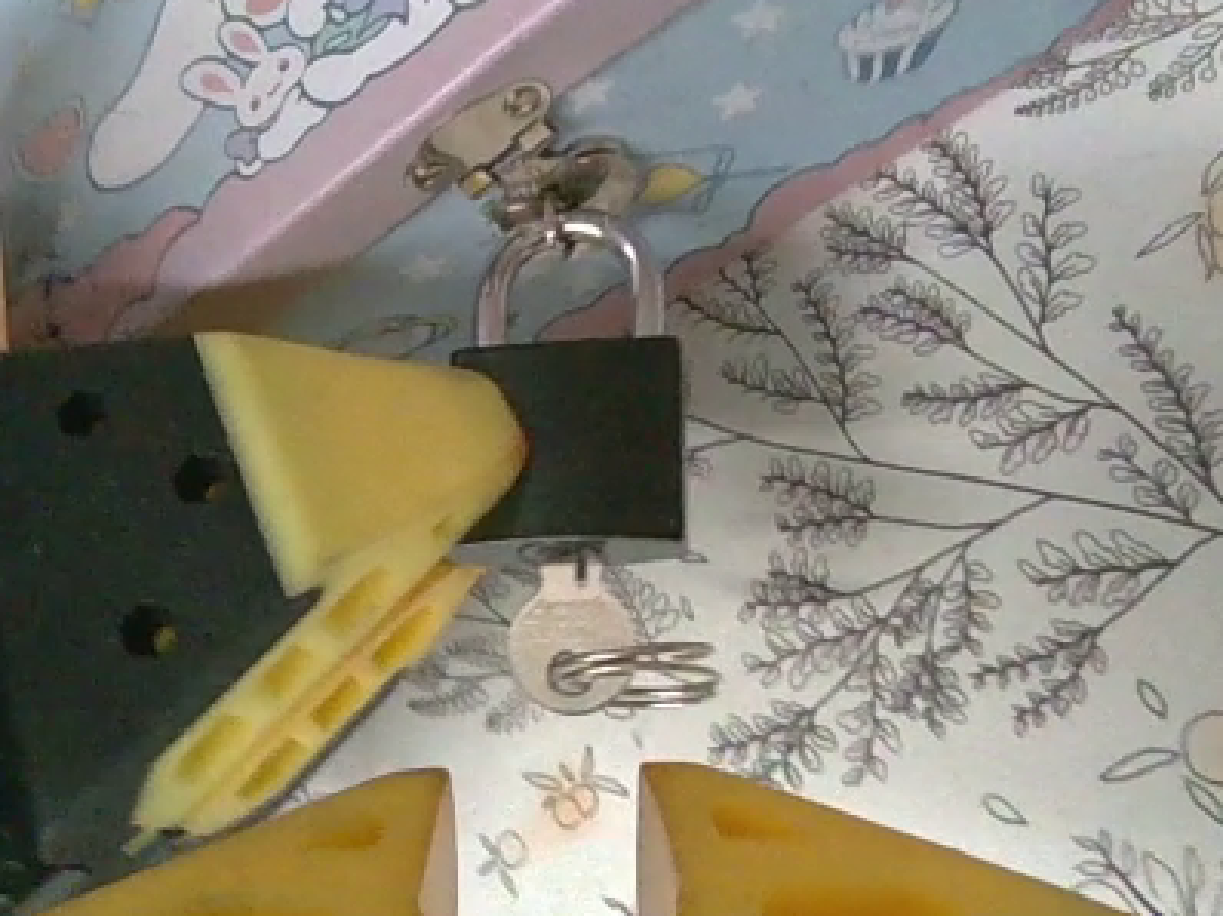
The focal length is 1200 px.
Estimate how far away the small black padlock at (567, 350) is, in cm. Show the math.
Real size ≈ 4.7 cm
Edge pixels: (565, 213), (571, 548)
Size in the image = sqrt((571 - 565)^2 + (548 - 213)^2) = 335 px
Distance = focal length * real size / size in the image = 1200 * 4.7 / 335 = 16.8 cm
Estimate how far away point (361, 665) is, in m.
0.155
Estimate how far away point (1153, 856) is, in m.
0.146
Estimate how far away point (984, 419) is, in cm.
17.2
